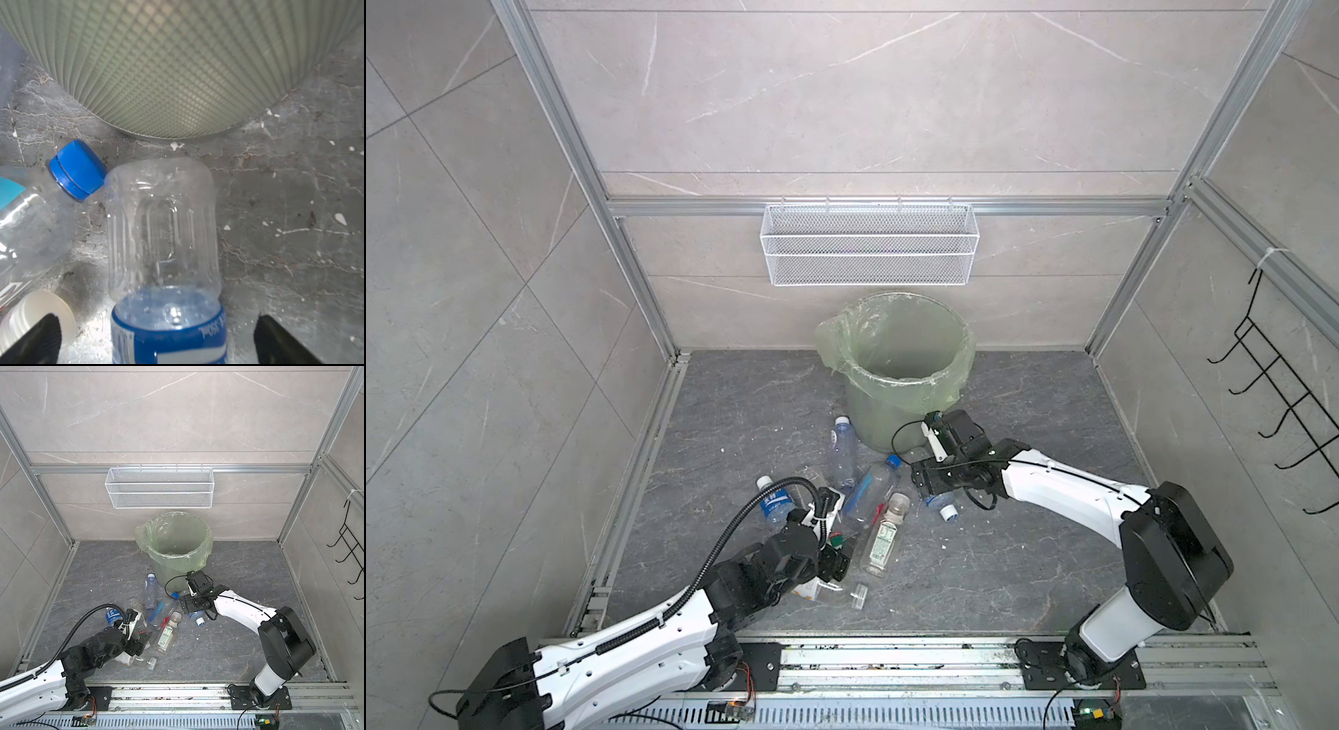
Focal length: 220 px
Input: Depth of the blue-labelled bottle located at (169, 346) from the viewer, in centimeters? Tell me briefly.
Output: Depth: 9.7 cm.
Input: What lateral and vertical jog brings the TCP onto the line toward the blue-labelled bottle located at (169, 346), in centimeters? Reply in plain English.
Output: 0.6 cm to the right and 1.1 cm down to line up with the blue-labelled bottle located at (169, 346).
